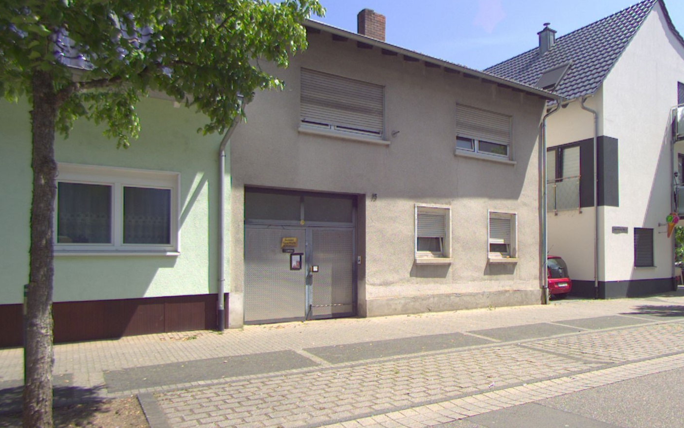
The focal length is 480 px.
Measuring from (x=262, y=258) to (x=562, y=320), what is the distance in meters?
6.66

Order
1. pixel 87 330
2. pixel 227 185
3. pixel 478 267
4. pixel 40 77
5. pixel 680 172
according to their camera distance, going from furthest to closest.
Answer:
pixel 680 172, pixel 478 267, pixel 227 185, pixel 87 330, pixel 40 77

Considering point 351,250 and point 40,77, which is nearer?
point 40,77

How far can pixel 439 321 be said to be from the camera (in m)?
10.1

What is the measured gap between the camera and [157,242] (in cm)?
894

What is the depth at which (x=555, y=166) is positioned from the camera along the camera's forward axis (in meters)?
17.7

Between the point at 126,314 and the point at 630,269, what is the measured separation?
1640 centimetres

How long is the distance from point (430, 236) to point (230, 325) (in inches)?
227

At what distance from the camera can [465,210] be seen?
1275 cm

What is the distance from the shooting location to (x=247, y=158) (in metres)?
9.80

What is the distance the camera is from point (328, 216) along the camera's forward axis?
1111 cm

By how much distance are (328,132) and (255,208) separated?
2274 mm

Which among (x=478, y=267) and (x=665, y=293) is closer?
(x=478, y=267)

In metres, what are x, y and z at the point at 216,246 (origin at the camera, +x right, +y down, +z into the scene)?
(-2.35, 0.59, 9.21)

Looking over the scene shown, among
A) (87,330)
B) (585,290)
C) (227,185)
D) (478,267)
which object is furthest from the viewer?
(585,290)

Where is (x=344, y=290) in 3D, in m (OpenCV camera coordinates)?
(0.05, 1.72, 11.17)

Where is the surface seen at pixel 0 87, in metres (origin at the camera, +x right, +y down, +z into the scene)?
(-3.84, -1.36, 5.76)

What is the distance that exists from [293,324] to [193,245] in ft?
7.96

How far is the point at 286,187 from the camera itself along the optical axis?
10.6 meters

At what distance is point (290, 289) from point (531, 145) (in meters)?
8.58

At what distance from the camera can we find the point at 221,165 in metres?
9.46

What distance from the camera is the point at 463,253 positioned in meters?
12.7

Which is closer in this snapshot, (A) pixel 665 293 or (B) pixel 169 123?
(B) pixel 169 123
